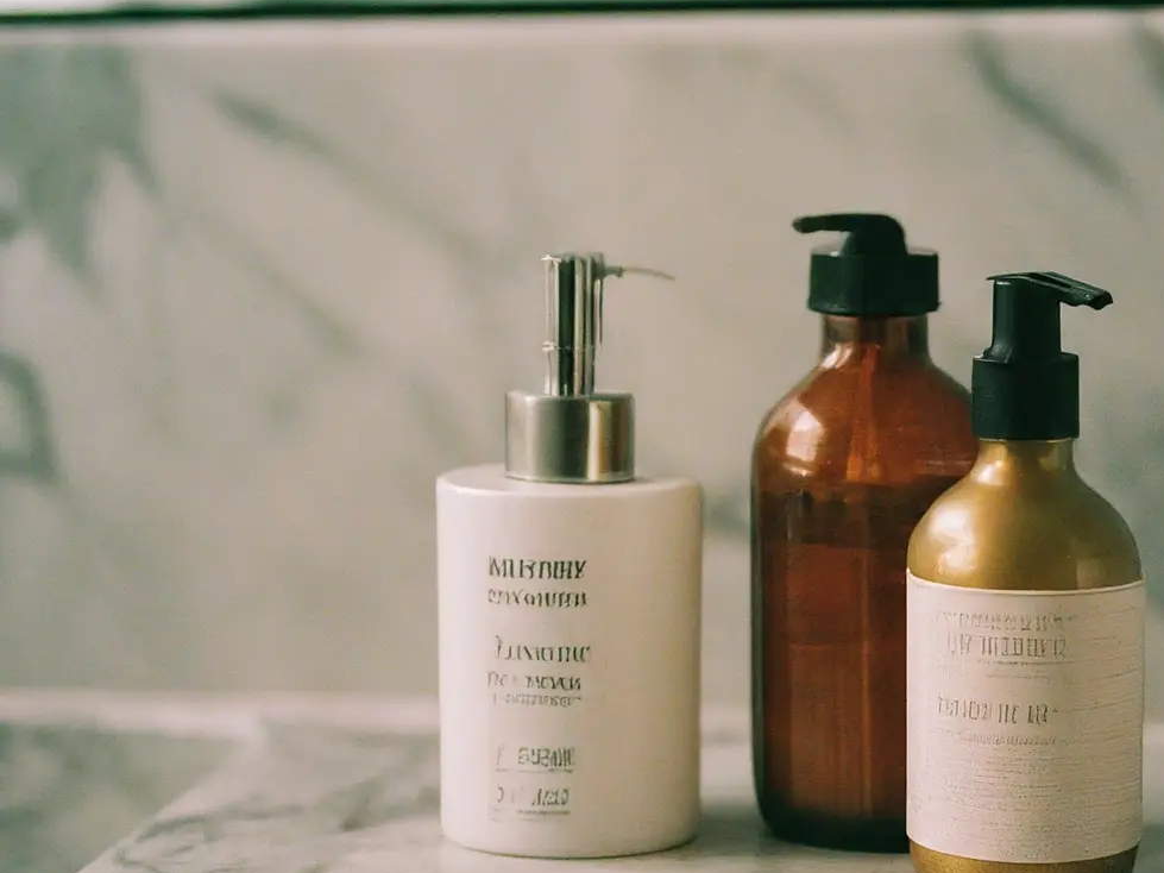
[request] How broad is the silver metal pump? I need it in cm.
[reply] 3.8 centimeters
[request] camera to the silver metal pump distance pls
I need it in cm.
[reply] 80.6 centimeters
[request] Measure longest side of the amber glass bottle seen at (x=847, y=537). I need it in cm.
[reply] 19.2 centimeters
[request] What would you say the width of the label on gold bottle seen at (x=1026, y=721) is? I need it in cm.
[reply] 6.2 centimeters
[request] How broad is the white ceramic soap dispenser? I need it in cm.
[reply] 7.8 centimeters
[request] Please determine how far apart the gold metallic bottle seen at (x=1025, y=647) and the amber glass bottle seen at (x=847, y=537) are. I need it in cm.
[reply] 10.1 centimeters
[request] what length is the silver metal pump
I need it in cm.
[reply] 6.9 centimeters
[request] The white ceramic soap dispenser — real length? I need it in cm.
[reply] 17.9 centimeters
